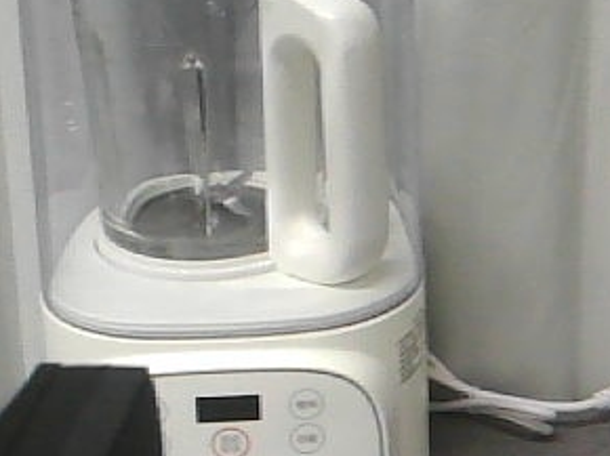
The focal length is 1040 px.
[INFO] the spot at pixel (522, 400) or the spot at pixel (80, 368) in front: the spot at pixel (80, 368)
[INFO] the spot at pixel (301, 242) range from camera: 53.8 centimetres
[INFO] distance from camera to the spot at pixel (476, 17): 63.0 centimetres
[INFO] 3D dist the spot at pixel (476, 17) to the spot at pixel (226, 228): 20.7 centimetres
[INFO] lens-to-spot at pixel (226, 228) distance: 56.3 centimetres
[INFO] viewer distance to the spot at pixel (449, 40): 63.3 centimetres
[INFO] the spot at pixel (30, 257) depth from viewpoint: 69.2 centimetres
